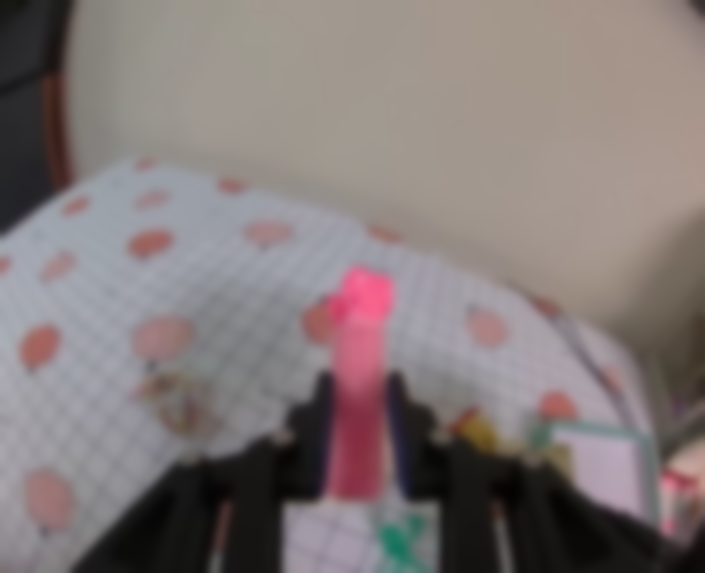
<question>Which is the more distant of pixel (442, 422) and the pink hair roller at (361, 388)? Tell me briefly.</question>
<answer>Pixel (442, 422) sits farther back.</answer>
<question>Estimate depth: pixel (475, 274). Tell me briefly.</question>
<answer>Close to 44.2 centimeters.</answer>
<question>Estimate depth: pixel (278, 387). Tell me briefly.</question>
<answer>It's about 24.8 centimeters away.</answer>
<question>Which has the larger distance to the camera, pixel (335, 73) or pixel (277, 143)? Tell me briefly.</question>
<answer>Pixel (277, 143) sits farther back.</answer>
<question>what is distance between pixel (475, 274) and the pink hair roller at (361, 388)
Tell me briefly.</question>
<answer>Close to 37.9 centimeters.</answer>
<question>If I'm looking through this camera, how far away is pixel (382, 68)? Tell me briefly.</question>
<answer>37.1 centimeters, roughly.</answer>
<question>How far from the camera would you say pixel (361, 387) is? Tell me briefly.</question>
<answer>About 11.9 centimeters from the camera.</answer>
